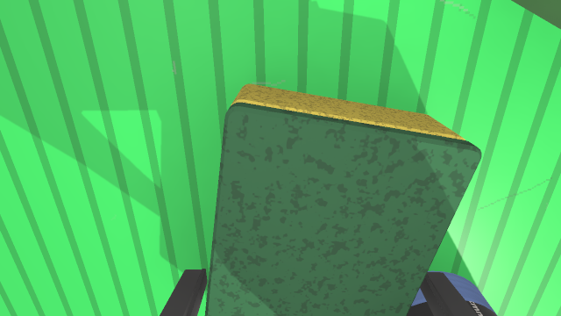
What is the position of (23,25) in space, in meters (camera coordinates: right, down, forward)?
(-0.080, -0.041, 0.097)

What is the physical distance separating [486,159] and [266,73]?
3.37 inches

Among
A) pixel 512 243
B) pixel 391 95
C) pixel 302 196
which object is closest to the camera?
pixel 302 196

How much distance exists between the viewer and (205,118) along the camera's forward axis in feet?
0.355

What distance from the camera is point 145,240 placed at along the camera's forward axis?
5.12 inches

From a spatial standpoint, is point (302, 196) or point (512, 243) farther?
point (512, 243)

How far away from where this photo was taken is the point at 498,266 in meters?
0.134

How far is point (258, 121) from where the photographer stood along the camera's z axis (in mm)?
75

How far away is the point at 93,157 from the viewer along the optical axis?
4.52 inches

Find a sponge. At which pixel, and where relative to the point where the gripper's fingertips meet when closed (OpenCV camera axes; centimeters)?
(330, 205), offset (0.2, -3.0, -2.9)

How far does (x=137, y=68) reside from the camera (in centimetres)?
10.2

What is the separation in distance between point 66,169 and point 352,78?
0.110 m

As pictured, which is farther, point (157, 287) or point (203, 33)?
point (157, 287)

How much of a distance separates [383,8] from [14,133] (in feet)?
0.437

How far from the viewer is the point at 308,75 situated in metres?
0.102

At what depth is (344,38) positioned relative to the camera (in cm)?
9.7

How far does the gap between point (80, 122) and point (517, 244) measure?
0.582 feet

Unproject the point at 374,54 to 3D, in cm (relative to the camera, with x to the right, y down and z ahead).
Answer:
(3.0, -3.3, 9.9)
